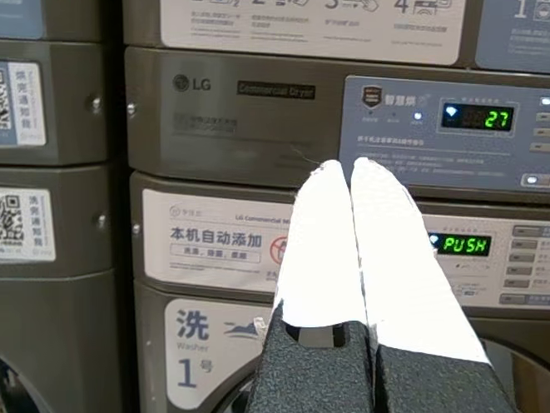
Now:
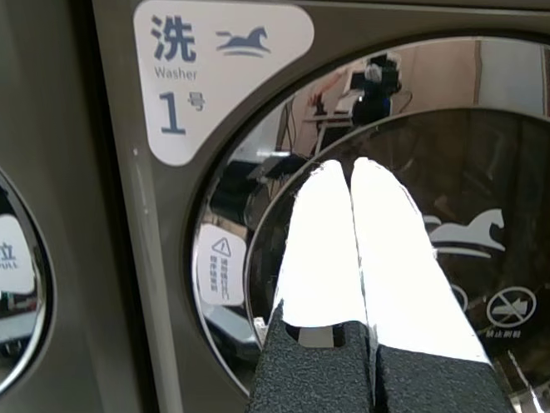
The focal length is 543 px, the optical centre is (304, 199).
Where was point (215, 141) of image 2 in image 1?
[217, 394]
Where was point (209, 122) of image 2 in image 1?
[214, 381]
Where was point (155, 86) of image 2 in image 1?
[176, 354]
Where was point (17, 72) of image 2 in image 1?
[71, 336]
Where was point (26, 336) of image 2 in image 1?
out of view
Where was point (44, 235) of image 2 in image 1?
out of view
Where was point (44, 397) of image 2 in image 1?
out of view
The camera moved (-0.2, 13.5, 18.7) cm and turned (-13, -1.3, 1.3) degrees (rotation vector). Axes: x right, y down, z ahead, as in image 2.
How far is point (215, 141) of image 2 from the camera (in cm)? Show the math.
Match in image 1: (217, 394)
Lens distortion: small
With the camera's turn undone = (217, 394) rotated by (13, 1.3, -1.3) degrees = (237, 265)
Disparity in y = 265 - 141 = 124 px
Pixels from centre = 265 - 199 = 66 px
Depth = (focal length * move down - pixels from centre * move ahead) / disparity = (543 * 13.5 - 66 * 18.7) / 124 = (7330.5 - 1234.2) / 124 = 6096.3 / 124 = 49.2 cm
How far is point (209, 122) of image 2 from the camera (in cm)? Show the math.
Match in image 1: (214, 381)
Lens distortion: small
With the camera's turn undone = (214, 381) rotated by (13, 1.3, -1.3) degrees = (233, 253)
Disparity in y = 253 - 122 = 131 px
Pixels from centre = 253 - 199 = 54 px
Depth = (focal length * move down - pixels from centre * move ahead) / disparity = (543 * 13.5 - 54 * 18.7) / 131 = (7330.5 - 1009.8) / 131 = 6320.7 / 131 = 48.2 cm
